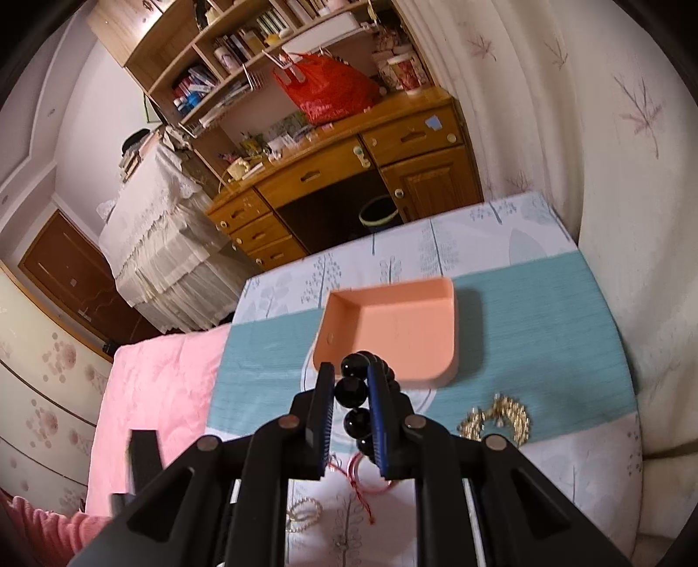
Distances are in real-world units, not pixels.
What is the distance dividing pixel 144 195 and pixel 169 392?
1145 millimetres

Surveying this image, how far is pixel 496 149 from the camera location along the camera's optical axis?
18.48 inches

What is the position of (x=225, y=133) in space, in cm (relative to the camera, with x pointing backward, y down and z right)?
(-123.6, -99.5, -73.7)

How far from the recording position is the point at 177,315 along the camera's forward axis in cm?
173.8

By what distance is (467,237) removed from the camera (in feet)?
1.25

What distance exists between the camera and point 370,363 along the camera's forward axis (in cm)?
12.5

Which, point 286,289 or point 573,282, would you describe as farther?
point 286,289

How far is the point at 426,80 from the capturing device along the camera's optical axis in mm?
765

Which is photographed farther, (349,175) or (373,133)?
(349,175)

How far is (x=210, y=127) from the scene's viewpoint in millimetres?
1017

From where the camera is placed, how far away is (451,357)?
24.8cm

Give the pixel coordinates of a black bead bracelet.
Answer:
[350,390]

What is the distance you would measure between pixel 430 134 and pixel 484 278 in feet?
2.22

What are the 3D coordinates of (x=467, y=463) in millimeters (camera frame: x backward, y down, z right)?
(-60, 47, 34)

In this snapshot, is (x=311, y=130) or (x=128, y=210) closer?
(x=311, y=130)

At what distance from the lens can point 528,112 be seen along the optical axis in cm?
29.9

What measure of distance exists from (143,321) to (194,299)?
6.176 ft

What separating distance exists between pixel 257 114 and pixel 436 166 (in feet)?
3.44
